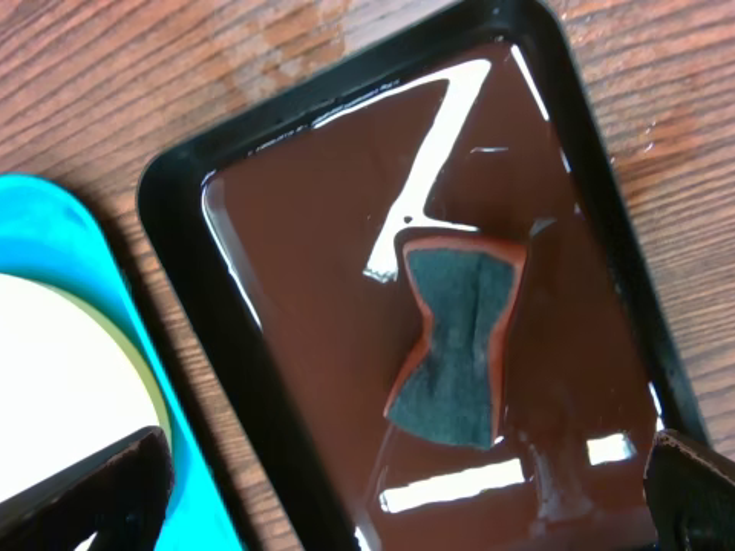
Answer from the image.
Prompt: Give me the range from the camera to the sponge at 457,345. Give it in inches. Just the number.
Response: 8.5

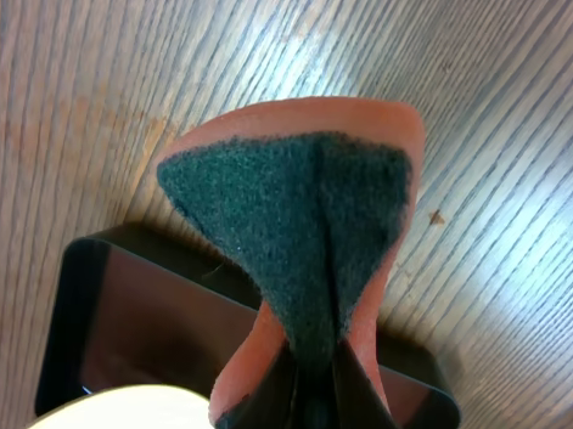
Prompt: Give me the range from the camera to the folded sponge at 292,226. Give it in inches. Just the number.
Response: 3.1

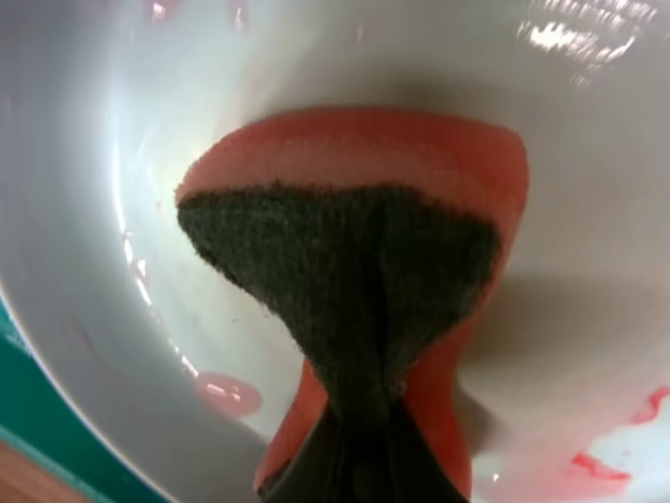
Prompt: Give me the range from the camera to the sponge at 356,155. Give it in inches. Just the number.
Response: 2.8

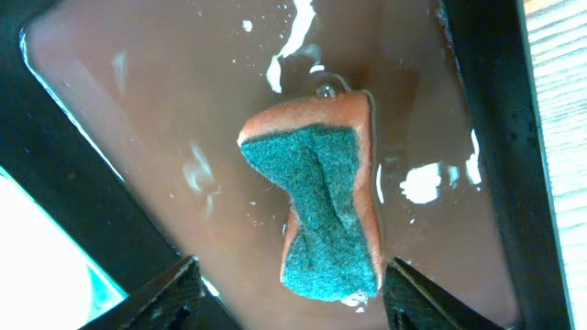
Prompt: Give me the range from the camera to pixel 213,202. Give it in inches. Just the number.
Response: 6.5

